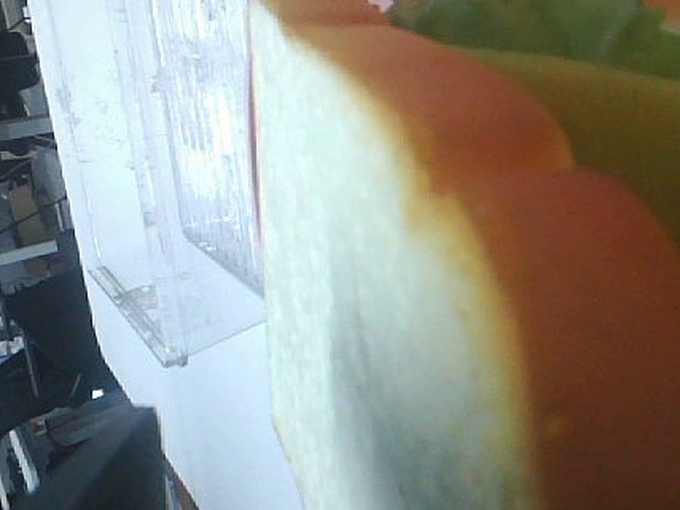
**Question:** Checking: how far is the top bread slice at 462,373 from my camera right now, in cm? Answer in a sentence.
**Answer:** The estimated depth of the top bread slice at 462,373 from the camera is 6.9 centimeters.

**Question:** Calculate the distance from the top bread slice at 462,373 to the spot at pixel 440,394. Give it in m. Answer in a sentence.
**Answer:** The distance from the top bread slice at 462,373 to the spot at pixel 440,394 is 0.007 meters.

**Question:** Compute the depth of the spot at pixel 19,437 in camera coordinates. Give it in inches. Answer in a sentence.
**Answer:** The distance between the lens and the spot at pixel 19,437 is 98.2 inches.

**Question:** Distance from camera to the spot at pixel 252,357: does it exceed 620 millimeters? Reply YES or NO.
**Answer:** NO.

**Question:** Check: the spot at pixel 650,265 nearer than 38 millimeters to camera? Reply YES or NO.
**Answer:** NO.

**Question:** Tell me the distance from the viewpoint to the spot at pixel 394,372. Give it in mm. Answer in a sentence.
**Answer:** The estimated depth of the spot at pixel 394,372 from the camera is 88 millimeters.

